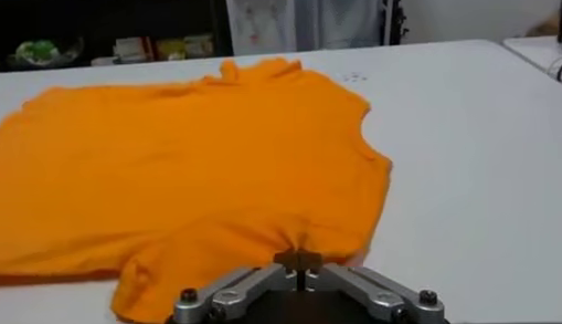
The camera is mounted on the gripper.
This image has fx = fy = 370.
* **the shirt at [165, 164] distance to camera:** 422 millimetres
* **the surface at [257, 60] depth value:** 716 millimetres
* **the surface at [543, 198] range from camera:** 324 millimetres
* **deeper of the surface at [38, 103] and the surface at [267, 39]:** the surface at [267, 39]
* **the surface at [372, 34] observed depth:** 2016 millimetres
